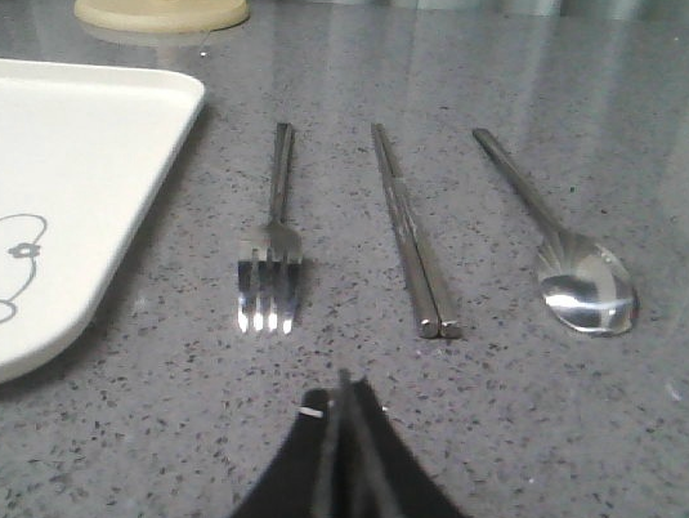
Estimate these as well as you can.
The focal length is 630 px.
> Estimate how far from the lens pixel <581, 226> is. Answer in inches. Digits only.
11.4
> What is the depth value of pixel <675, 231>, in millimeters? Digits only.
291
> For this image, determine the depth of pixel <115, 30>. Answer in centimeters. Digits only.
50.6
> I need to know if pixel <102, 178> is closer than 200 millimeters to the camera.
No.
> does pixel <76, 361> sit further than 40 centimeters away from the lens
No.
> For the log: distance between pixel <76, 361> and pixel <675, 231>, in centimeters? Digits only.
25.5
